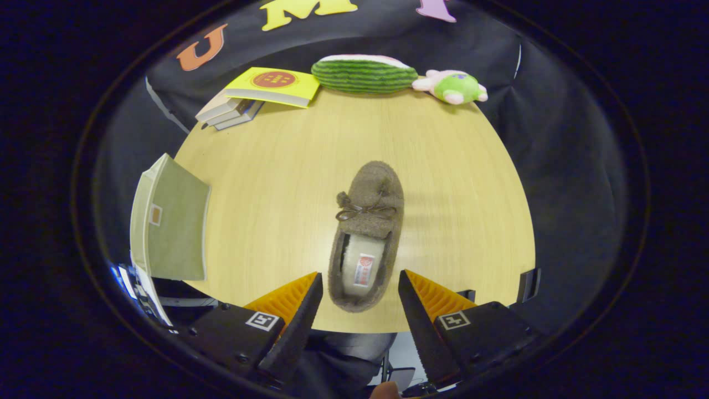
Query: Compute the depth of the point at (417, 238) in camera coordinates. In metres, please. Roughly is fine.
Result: 0.29m, roughly.
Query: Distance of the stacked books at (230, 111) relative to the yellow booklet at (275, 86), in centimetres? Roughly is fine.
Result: Roughly 15cm in a straight line.
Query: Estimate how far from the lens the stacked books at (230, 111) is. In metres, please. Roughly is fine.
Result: That's 0.35m.
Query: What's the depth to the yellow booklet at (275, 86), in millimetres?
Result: It's 353mm away.
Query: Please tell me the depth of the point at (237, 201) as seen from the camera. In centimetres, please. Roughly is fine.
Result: The depth is 34cm.
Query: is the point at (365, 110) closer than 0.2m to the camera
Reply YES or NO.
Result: NO.
